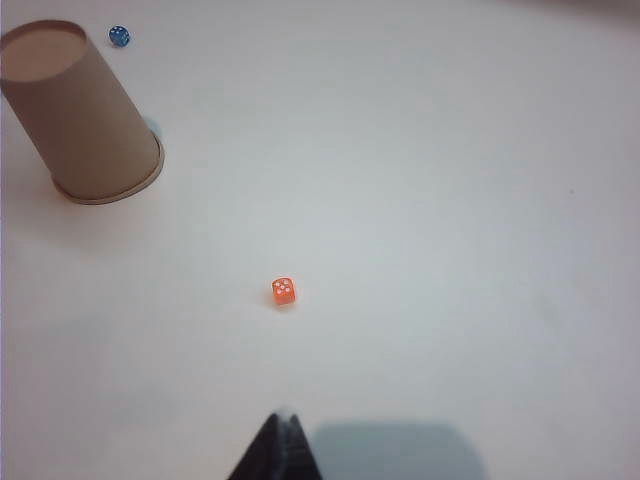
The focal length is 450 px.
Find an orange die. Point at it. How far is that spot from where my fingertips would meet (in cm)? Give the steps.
Where the fingertips would meet: at (283, 415), depth ≈ 9.6 cm
Orange die: at (283, 285), depth ≈ 26.5 cm
Forward = object depth - fingertip depth = 26.5 - 9.6 = 16.9 cm
Right of the fingertips ≈ -1.6 cm
Down from the fingertips ≈ -1.0 cm
Straight-line distance = √(forward² + right² + down²) = √(16.9² + (-1.6)² + (-1.0)²) = 17.0 cm
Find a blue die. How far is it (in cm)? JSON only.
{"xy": [118, 34], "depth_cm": 38.2}
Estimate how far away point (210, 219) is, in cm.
30.2
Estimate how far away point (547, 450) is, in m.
0.231
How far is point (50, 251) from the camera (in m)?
0.289
